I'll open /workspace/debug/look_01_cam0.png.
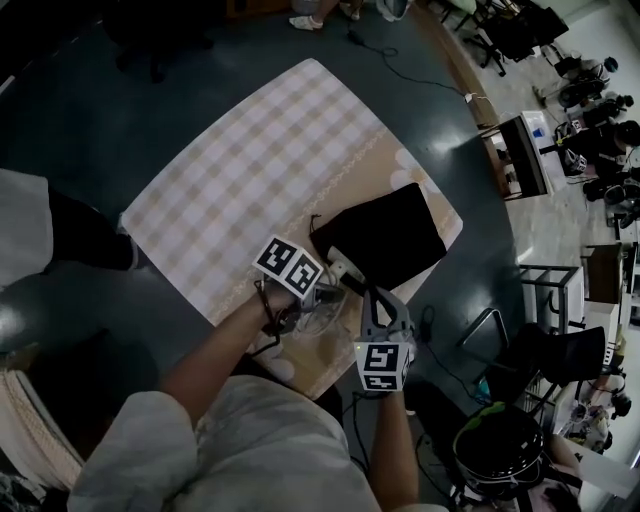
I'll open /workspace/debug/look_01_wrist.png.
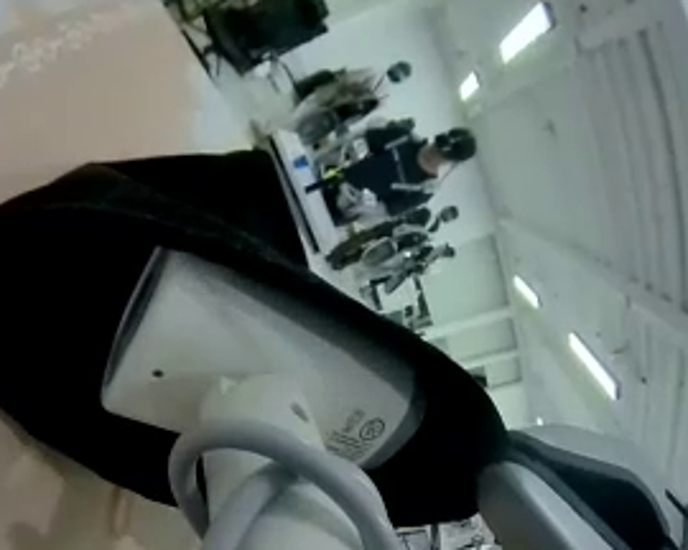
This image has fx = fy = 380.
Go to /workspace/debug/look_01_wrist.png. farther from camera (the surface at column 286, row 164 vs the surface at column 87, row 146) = The surface at column 286, row 164.
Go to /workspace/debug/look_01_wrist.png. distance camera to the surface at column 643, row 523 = 4.6 inches.
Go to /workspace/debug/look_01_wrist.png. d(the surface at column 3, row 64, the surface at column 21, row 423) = 6.8 inches.
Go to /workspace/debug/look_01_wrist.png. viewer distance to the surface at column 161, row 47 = 12.2 inches.
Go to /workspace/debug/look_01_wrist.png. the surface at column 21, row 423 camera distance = 4.0 inches.
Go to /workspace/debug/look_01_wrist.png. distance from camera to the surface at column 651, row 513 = 4.7 inches.
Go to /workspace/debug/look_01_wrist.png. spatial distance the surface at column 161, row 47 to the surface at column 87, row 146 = 7.0 inches.
